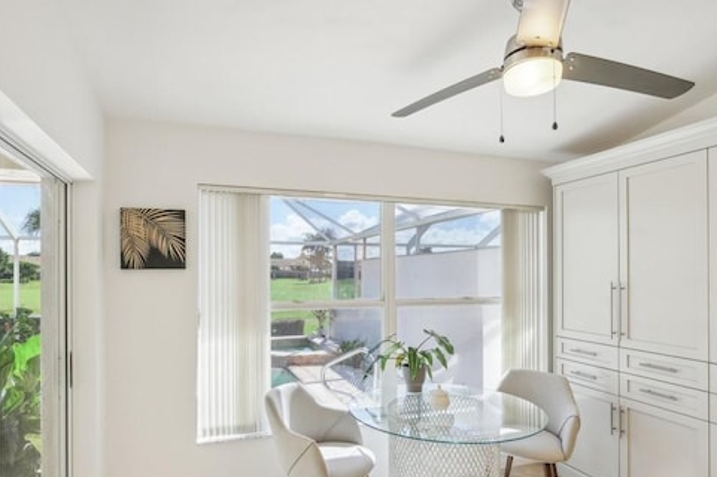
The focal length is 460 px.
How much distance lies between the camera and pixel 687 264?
2617 millimetres

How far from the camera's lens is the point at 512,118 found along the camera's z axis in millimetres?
2988

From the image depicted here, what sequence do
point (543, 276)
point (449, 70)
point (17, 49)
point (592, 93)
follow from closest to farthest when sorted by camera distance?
point (17, 49) → point (449, 70) → point (592, 93) → point (543, 276)

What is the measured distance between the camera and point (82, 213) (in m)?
2.26

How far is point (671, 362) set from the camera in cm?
266

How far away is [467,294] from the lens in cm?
359

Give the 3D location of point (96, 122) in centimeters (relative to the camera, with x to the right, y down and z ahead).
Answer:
(-136, -59, 234)

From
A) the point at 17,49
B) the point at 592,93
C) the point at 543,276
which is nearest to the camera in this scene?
the point at 17,49

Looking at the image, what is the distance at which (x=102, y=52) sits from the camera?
205cm

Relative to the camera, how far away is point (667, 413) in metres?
2.67

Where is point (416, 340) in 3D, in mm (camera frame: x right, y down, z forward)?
(427, 766, 3384)

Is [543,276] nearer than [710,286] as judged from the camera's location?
No

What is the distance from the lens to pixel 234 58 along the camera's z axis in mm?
2184

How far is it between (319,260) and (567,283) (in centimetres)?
179

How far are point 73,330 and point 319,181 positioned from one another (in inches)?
65.4

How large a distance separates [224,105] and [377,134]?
1009 mm

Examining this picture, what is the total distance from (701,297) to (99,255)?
3210 millimetres

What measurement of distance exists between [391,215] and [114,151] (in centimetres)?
181

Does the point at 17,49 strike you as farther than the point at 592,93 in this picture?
No

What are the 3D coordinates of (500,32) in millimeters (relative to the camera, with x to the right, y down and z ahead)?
(624, -911, 2134)

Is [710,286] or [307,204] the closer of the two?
[710,286]

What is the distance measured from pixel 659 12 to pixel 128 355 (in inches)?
123

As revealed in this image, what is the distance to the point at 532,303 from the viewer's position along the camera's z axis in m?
3.69
